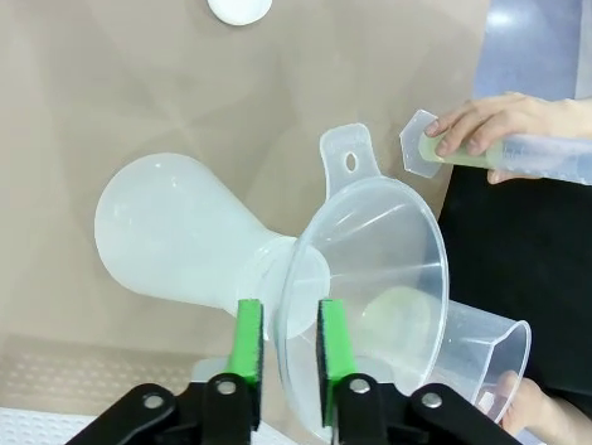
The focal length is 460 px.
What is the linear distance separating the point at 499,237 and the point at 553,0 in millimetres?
3094

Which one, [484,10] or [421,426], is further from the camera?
[484,10]

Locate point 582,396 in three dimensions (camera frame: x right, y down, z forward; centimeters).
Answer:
(31.5, 19.1, 40.6)

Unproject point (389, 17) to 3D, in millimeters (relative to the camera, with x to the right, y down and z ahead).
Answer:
(99, -212, 435)

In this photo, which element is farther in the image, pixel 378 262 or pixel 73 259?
pixel 73 259

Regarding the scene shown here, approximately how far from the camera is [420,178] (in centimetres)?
50.9

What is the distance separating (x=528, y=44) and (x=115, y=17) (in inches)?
110.84

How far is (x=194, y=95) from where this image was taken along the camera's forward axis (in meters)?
0.33

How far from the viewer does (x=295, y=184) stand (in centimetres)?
40.2

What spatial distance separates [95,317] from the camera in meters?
0.31

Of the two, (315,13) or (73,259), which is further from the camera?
(315,13)

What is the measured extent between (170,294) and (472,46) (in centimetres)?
47.4

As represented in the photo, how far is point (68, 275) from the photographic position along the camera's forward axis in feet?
0.97

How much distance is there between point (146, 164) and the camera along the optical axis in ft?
1.04

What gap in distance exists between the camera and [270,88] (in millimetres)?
368

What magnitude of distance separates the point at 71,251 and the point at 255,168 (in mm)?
161

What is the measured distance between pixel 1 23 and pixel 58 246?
6.25 inches

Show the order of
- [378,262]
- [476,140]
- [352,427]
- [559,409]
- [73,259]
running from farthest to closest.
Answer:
[559,409] > [476,140] > [73,259] > [378,262] > [352,427]

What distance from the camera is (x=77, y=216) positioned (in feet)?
0.96

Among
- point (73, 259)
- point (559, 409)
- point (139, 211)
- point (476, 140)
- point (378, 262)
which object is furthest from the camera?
point (559, 409)

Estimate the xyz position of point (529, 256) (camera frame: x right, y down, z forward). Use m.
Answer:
(0.264, 0.039, 0.469)

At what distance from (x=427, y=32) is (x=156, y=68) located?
1.048ft

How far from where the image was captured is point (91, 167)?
0.29 metres
